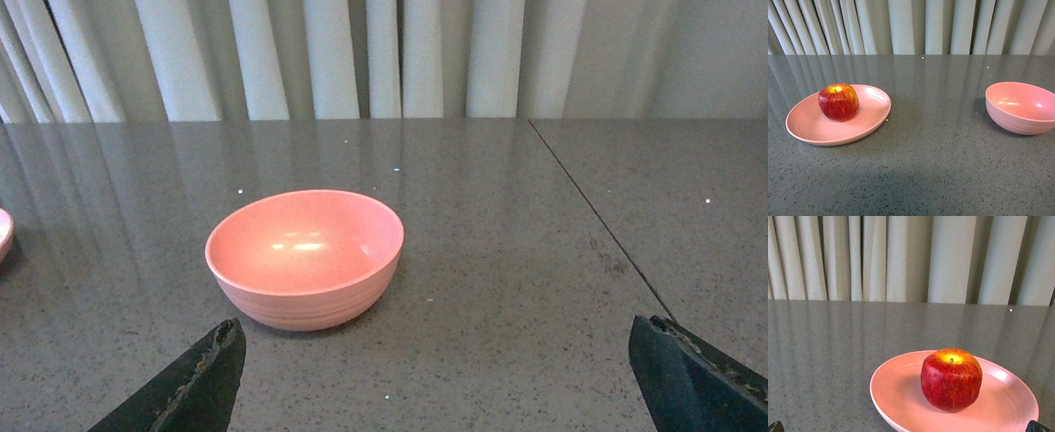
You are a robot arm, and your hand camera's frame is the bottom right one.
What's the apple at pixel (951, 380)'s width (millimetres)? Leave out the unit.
67

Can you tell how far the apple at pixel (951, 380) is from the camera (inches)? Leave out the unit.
12.2

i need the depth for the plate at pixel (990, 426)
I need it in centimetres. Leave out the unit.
32.6

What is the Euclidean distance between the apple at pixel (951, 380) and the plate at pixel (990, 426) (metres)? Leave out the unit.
0.075

